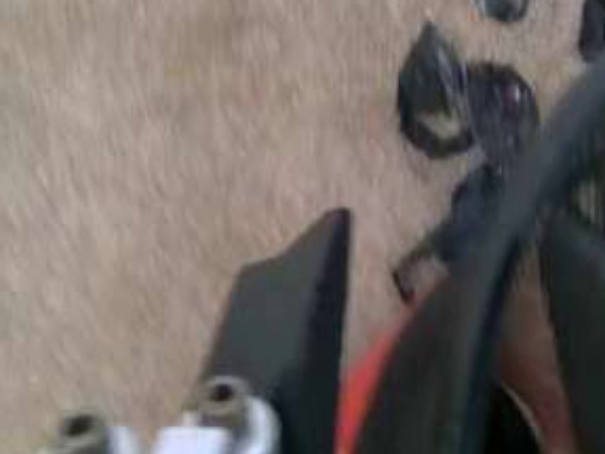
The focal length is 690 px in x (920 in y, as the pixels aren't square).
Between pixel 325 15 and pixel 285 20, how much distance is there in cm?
2.6

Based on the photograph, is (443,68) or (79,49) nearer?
(79,49)

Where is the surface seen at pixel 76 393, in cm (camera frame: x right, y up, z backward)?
(-10.9, -6.2, -34.9)

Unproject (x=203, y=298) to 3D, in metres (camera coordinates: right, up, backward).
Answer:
(-0.052, -0.029, -0.377)

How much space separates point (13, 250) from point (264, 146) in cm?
13.6

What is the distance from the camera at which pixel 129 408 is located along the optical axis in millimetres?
354

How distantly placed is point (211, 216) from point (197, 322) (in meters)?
0.04

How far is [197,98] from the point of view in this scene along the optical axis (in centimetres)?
40.0

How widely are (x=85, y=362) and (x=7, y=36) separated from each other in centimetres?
13.3

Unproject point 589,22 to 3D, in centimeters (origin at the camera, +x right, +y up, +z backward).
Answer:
(21.3, 11.4, -48.8)

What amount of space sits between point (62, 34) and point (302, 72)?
0.13 m

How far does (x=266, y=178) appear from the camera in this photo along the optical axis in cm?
40.1

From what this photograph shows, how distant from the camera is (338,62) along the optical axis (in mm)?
429

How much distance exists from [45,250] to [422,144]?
0.725 ft

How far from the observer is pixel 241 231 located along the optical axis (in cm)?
39.0

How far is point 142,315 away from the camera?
14.44 inches

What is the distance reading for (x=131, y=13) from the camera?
0.40 meters

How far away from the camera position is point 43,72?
37.9cm

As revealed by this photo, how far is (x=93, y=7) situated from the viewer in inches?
15.49
